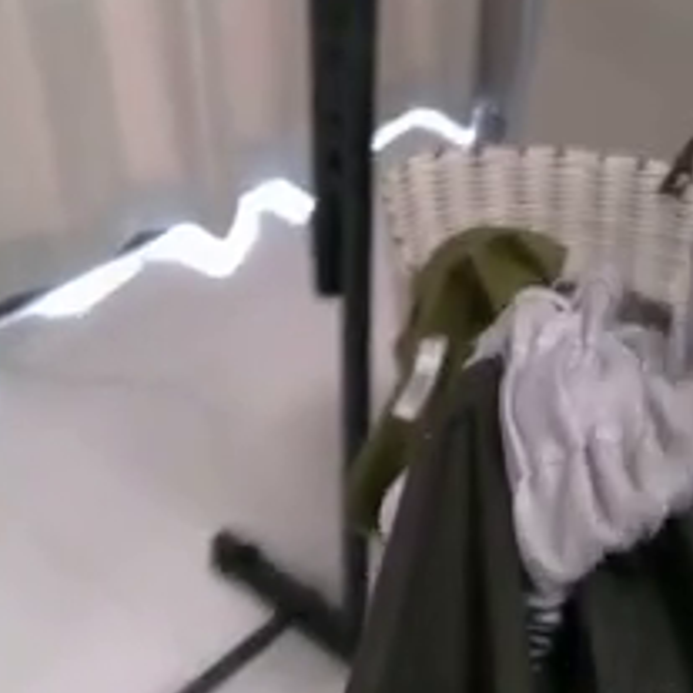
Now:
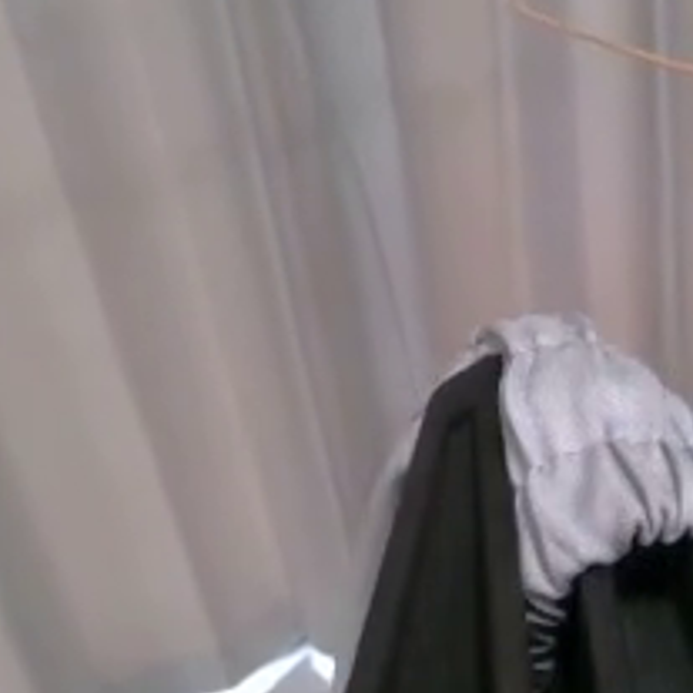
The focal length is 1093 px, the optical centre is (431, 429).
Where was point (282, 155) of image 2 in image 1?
out of view
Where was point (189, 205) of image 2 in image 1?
out of view
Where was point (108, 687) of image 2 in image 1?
out of view
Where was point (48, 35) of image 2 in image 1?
out of view
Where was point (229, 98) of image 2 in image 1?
out of view
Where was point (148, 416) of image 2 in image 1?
out of view
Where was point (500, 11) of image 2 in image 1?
out of view
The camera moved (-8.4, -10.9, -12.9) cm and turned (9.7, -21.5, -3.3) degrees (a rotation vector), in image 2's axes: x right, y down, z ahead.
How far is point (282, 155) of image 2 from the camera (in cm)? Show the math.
Match in image 1: out of view, so can't triangulate
Estimated depth: about 123.5 cm
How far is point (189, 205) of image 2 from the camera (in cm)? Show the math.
Match in image 1: out of view, so can't triangulate
Estimated depth: about 122.1 cm
